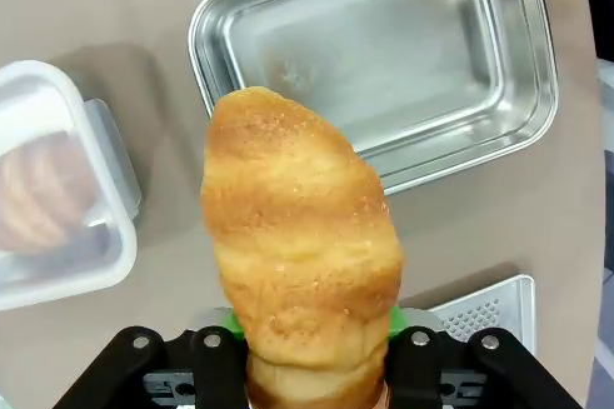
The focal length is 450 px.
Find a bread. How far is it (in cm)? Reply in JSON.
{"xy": [301, 247], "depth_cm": 9.6}
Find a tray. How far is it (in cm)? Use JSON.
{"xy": [489, 303], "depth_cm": 33.8}
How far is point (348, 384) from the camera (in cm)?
9.6
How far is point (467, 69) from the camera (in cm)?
27.3
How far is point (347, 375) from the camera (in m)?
0.096
